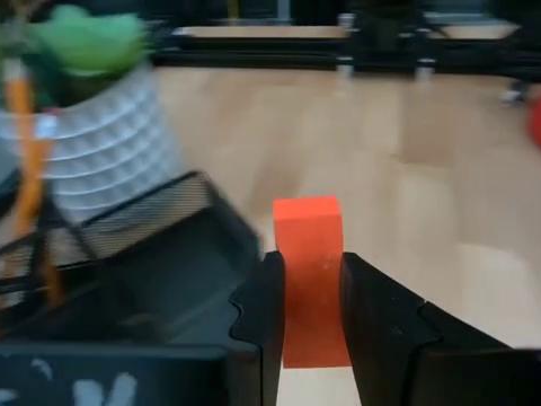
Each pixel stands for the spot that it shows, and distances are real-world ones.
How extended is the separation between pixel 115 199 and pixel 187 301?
4.36 inches

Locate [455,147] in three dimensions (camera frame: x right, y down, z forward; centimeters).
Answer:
(19.6, -5.9, 38.6)

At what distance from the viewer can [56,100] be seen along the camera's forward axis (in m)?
0.254

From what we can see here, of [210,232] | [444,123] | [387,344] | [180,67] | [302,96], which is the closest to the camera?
[387,344]

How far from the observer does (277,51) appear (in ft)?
1.847

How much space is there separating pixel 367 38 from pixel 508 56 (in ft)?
0.585

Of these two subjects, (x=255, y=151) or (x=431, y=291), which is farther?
(x=255, y=151)

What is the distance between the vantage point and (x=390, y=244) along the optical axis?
11.93 inches

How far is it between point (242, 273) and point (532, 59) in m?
0.450

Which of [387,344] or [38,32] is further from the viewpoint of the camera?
[38,32]

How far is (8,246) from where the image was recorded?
0.200 metres

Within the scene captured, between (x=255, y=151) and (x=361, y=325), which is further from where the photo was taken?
(x=255, y=151)

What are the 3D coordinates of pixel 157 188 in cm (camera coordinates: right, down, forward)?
(-9.3, -1.1, 29.8)

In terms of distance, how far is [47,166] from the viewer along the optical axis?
0.279 m

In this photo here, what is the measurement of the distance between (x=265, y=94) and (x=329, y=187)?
0.209m

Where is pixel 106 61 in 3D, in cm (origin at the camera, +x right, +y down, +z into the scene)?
(-12.1, -10.4, 26.7)

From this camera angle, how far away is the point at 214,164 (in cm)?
40.2

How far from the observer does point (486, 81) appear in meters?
0.478

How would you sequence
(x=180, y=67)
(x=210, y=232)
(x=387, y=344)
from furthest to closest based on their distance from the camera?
1. (x=180, y=67)
2. (x=210, y=232)
3. (x=387, y=344)

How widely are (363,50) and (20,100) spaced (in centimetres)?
43.8

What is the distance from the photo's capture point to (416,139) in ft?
1.319

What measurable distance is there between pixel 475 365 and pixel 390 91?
1.597ft

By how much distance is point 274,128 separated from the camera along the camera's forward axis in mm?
442
